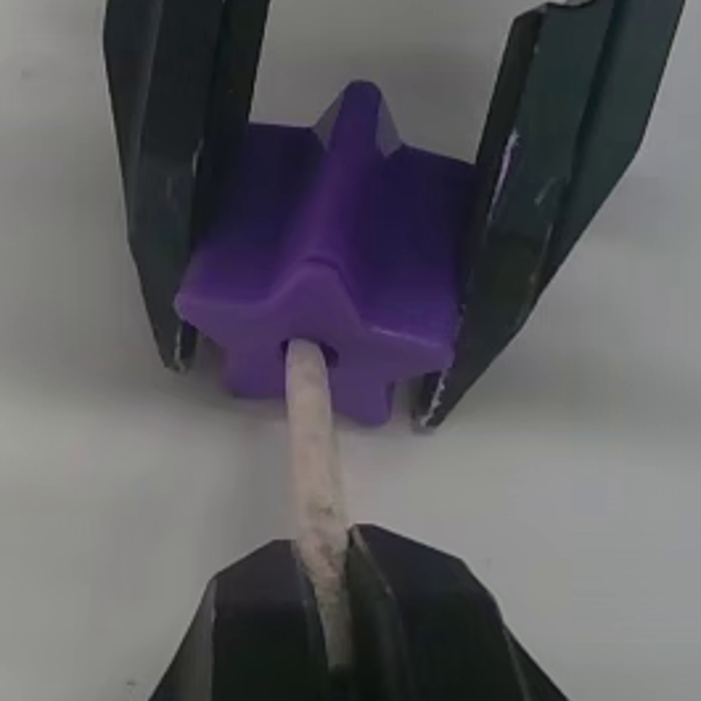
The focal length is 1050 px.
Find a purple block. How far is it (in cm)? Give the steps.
Position in the image: (329, 247)
Opposite edges: (215, 219), (455, 272)
Span in the image = √((455 - 215)² + (272 - 219)²) = 246 px
Real span ≈ 2.9 cm
Depth = focal length × real span / span in the image = 1050 × 2.9 / 246 = 12.4 cm
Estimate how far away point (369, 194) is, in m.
0.12
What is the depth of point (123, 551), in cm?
13.1
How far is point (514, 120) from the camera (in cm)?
11.1
